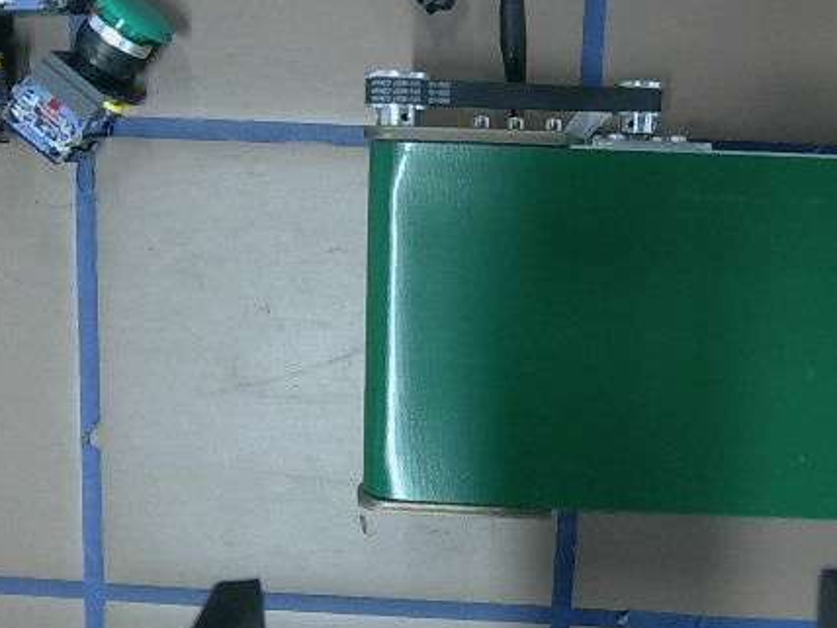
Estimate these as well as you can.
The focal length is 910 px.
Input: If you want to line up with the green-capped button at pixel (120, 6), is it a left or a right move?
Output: Left.
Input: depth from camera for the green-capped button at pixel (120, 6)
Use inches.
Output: Approximately 15.5 in.
